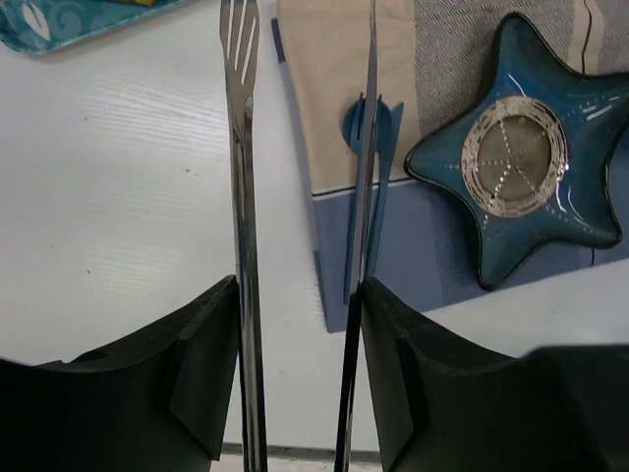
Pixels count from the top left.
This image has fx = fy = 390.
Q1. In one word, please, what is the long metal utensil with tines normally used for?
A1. Eating

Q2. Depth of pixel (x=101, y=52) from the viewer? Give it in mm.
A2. 281 mm

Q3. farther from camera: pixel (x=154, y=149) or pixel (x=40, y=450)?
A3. pixel (x=154, y=149)

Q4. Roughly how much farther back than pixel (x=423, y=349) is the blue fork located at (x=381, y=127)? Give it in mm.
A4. 235 mm

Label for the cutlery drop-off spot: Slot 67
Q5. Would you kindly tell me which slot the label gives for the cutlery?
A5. Slot 67

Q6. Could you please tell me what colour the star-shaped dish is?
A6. The star-shaped dish is teal blue.

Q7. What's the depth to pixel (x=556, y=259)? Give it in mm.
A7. 364 mm

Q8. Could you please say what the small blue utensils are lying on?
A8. The beige and blue cloth

